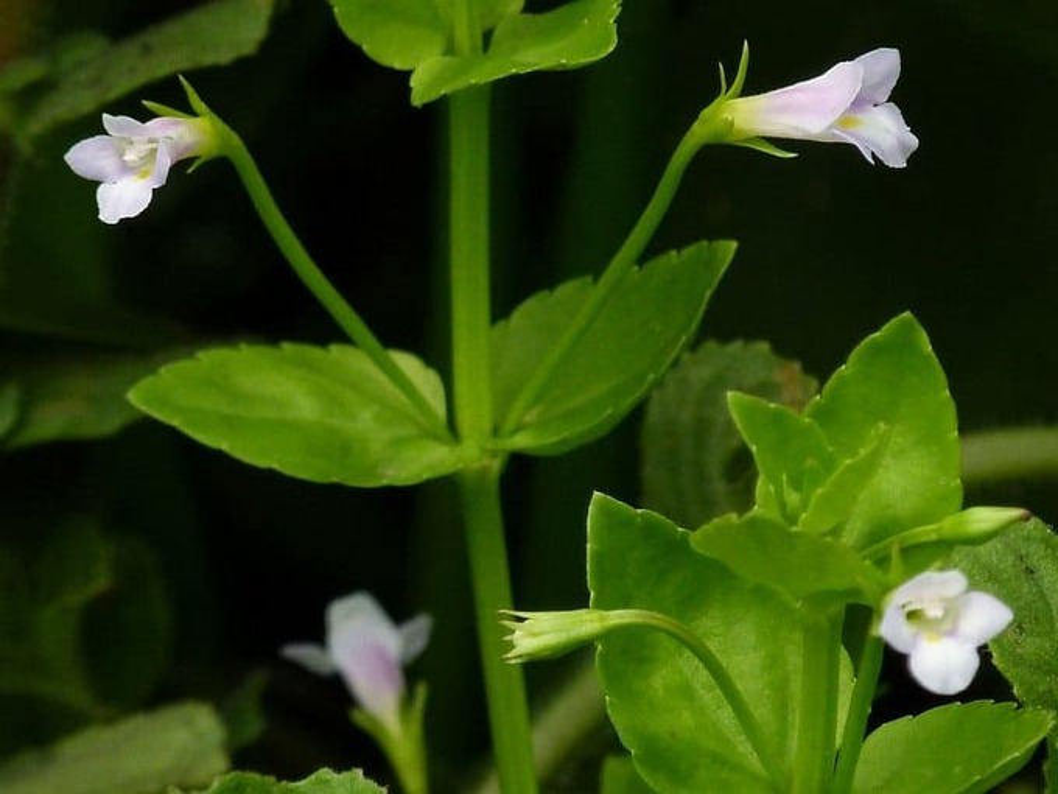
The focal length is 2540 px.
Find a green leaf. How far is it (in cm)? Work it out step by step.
Position in the image: (307, 413)
Endpoints: (139, 385), (475, 453)
Size in the image = √((475 - 139)² + (453 - 385)²) = 343 px
Real size ≈ 2.0 cm
Depth = focal length · real size / size in the image = 2540 · 2.0 / 343 = 14.8 cm
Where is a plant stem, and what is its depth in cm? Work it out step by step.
Position in the image: (322, 282)
Endpoints: (213, 117), (450, 441)
Size in the image = √((450 - 213)² + (441 - 117)²) = 401 px
Real size ≈ 2.2 cm
Depth = focal length · real size / size in the image = 2540 · 2.2 / 401 = 13.9 cm
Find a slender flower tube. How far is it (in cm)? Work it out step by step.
Position in the image: (820, 111)
Endpoints: (699, 119), (898, 108)
Size in the image = √((898 - 699)² + (119 - 108)²) = 199 px
Real size ≈ 1.0 cm
Depth = focal length · real size / size in the image = 2540 · 1.0 / 199 = 12.8 cm
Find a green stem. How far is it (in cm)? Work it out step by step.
Position in the image: (470, 262)
Endpoints: (467, 91), (476, 442)
Size in the image = √((476 - 467)² + (442 - 91)²) = 351 px
Real size ≈ 2.0 cm
Depth = focal length · real size / size in the image = 2540 · 2.0 / 351 = 14.5 cm
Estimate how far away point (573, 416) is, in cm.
14.3
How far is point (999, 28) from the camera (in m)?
0.180
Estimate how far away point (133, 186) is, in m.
0.131
